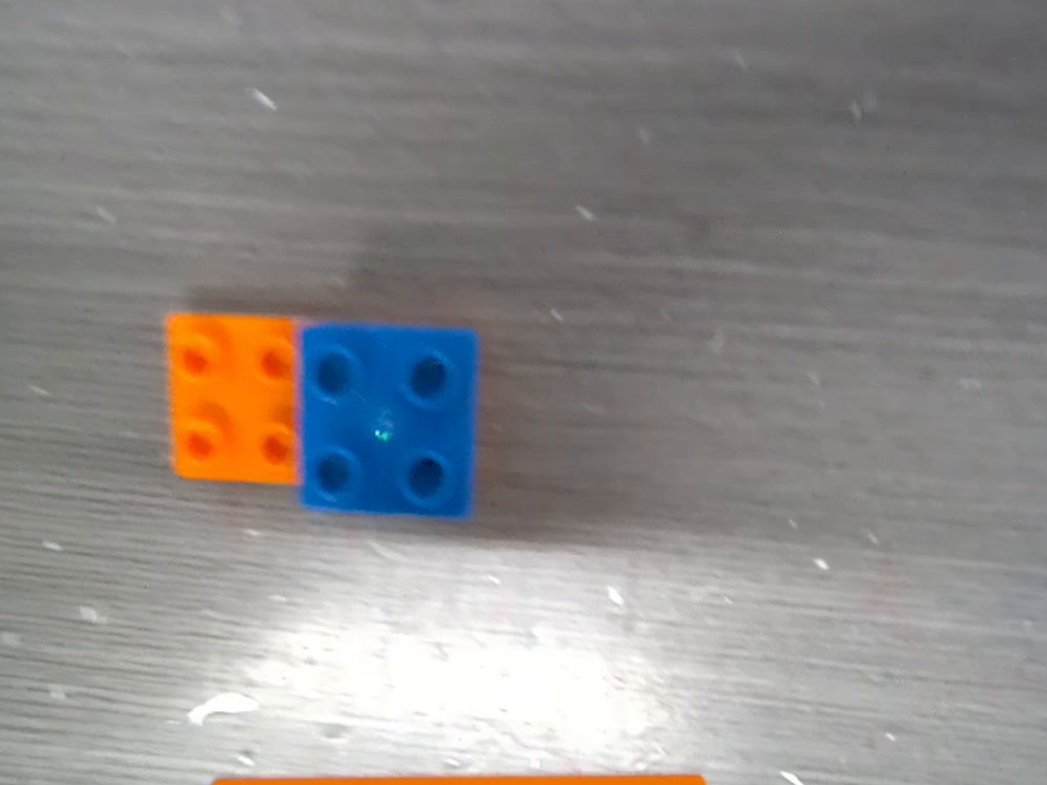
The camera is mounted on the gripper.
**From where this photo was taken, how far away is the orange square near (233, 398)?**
0.141 m

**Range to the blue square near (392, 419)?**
0.122 m

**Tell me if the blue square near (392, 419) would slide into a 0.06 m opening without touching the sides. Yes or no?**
yes

